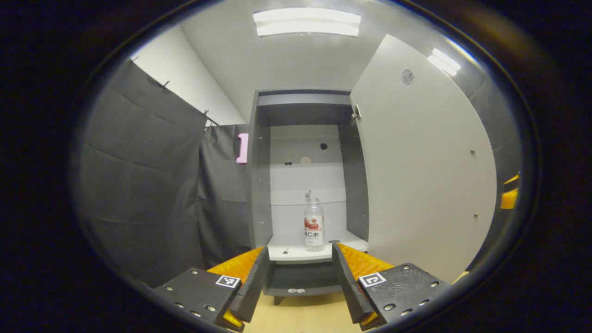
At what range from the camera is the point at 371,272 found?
7.3 centimetres

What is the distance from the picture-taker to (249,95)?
2.381 metres

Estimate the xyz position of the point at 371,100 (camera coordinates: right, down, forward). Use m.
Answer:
(0.219, -0.228, 0.348)

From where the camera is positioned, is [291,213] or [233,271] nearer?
[233,271]

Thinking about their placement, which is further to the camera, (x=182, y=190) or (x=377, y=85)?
(x=182, y=190)

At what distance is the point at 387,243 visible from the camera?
0.280 m

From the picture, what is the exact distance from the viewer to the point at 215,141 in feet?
3.949

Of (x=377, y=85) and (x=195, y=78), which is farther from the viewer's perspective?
(x=195, y=78)

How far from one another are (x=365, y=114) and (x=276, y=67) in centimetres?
207.5

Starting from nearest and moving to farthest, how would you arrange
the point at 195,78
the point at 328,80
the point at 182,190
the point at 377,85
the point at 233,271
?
the point at 233,271
the point at 377,85
the point at 182,190
the point at 195,78
the point at 328,80

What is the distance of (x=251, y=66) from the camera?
5.316 feet

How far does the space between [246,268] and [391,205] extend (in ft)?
1.112

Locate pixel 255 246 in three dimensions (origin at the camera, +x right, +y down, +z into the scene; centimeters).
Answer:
(-11.8, 25.7, 36.9)

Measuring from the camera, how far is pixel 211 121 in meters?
1.334

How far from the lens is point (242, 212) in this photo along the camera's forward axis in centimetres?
103.9

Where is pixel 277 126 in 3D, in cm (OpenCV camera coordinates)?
(-9.6, -26.4, 75.7)

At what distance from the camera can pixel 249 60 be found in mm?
1486

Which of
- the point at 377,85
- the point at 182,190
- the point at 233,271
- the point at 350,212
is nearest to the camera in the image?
the point at 233,271

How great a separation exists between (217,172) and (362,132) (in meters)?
1.126

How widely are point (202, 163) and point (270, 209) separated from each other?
2.847 ft

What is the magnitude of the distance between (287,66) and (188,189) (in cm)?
217.6

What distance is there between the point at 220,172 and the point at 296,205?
79.4cm

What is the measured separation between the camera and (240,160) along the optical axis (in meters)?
1.224
